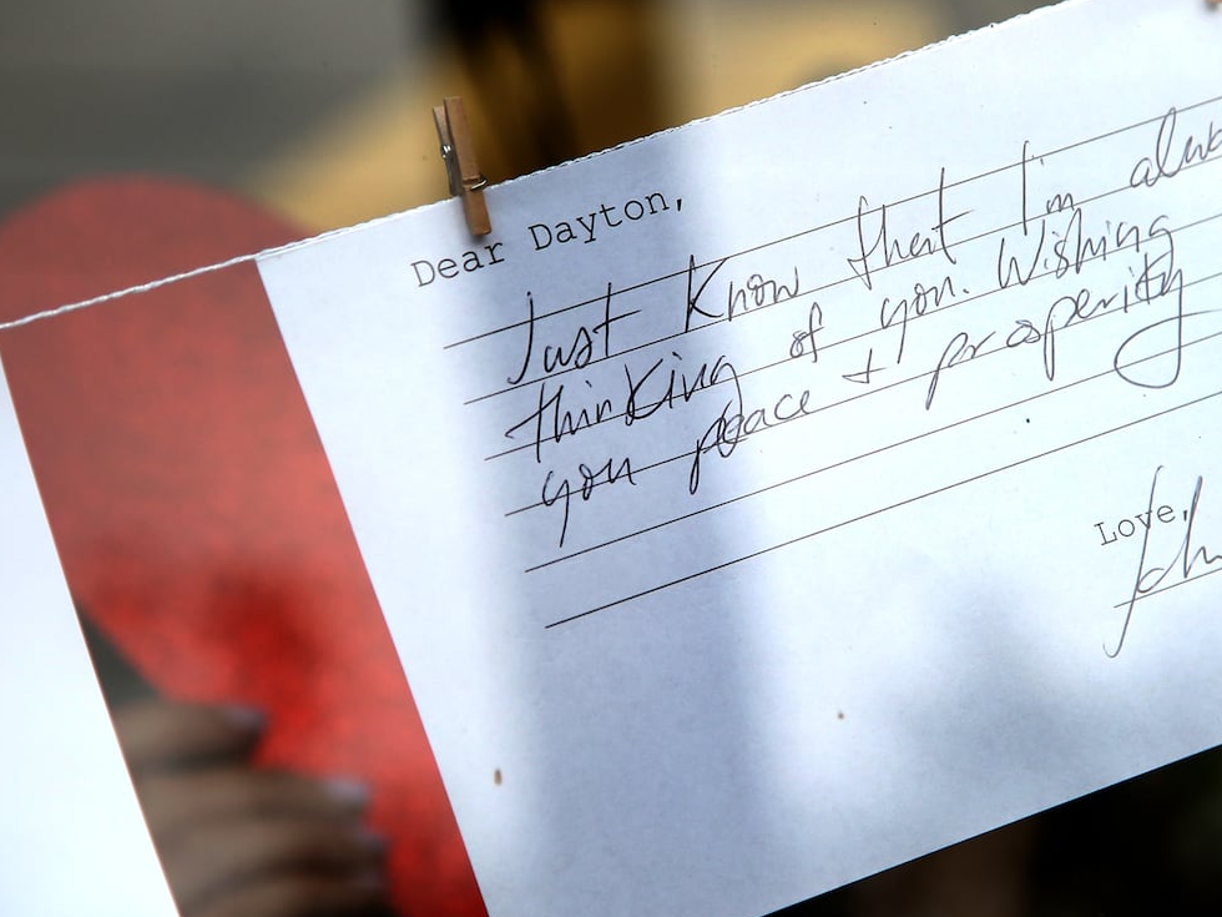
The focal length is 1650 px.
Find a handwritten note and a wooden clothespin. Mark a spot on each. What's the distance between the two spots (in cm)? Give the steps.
Handwritten note: pixel (905, 457), depth: about 28.6 cm
Wooden clothespin: pixel (463, 164), depth: about 27.5 cm
Gap in the image plane: about 8.9 cm
Depth gap = 28.6 - 27.5 = 1.1 cm
Total distance = sqrt(gap in the image plane^2 + depth gap^2) = sqrt(8.9^2 + 1.1^2) = 9.0 cm
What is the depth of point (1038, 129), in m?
0.290
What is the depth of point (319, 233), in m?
0.278
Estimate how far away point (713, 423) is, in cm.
28.3
